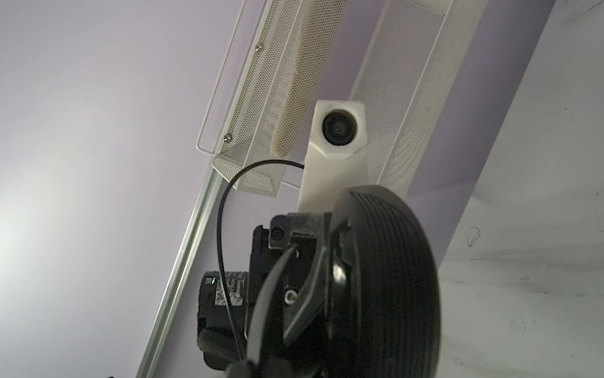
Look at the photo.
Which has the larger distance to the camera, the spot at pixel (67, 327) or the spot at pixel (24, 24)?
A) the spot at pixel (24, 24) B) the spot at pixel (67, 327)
B
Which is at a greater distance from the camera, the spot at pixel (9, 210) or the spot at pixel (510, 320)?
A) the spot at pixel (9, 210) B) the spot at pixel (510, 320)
A
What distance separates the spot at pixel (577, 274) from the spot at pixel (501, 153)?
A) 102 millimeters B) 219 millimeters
B
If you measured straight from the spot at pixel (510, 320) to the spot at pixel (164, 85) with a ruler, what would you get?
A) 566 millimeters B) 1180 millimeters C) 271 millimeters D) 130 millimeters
A
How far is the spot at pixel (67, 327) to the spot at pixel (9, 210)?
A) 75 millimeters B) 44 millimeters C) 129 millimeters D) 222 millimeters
D
